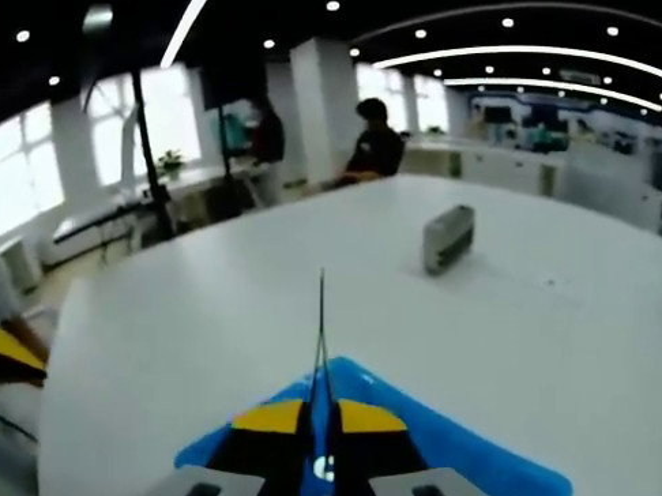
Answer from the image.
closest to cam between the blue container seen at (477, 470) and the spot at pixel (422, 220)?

The blue container seen at (477, 470).

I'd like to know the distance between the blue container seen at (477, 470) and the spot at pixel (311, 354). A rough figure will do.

18 cm.

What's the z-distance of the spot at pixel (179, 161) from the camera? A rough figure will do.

262 cm.

